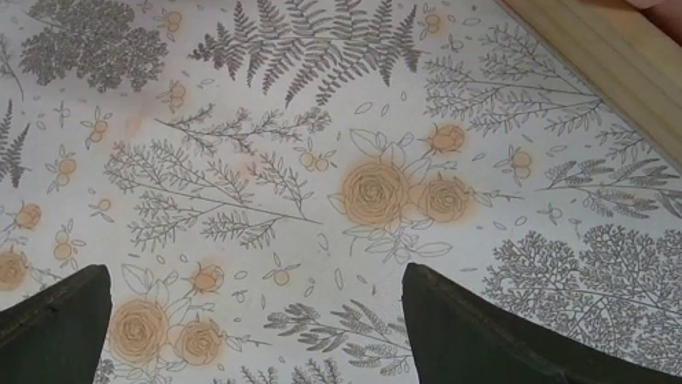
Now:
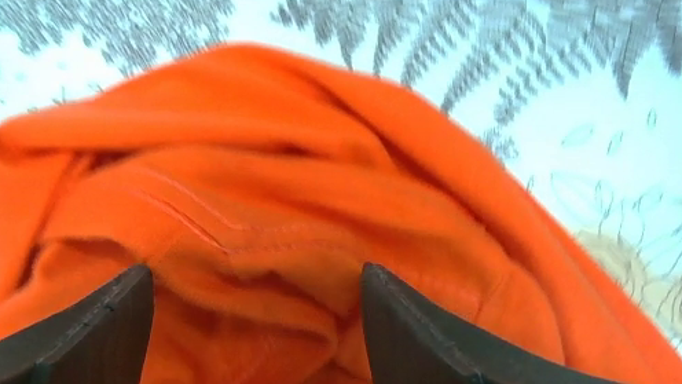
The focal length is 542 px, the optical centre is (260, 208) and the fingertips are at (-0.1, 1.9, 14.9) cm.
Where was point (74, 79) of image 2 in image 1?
[69, 96]
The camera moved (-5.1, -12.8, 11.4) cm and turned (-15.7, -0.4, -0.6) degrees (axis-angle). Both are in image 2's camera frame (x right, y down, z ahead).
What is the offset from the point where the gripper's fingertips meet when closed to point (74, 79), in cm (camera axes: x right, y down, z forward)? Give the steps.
In image 1: (69, 96)
Lens distortion: small
Corrected for the turn = (69, 96) rotated by (15.7, 0.4, 0.6) degrees = (56, -74)
Parallax in y = -74 - 79 = -153 px
Pixels from centre = -74 - 208 = -282 px
Depth = (focal length * move down - pixels from centre * move ahead) / parallax = (542 * (-12.8) - (-282) * 11.4) / (-153) = (-6937.6 - (-3214.8)) / (-153) = -3722.8 / (-153) = 24.3 cm
Right of the camera = (x - centre x) * depth / focal length = (74 - 260) * 24.3 / 542 = -8.3 cm
Down from the camera = (y - centre y) * depth / focal length = (79 - 208) * 24.3 / 542 = -5.8 cm
Offset = (right, down, depth) - fingertips = (-8.3, -5.8, 24.3) - (-0.1, 1.9, 14.9) = (-8.2, -7.7, 9.4) cm
If I closed now, would that point be between the fingertips? no
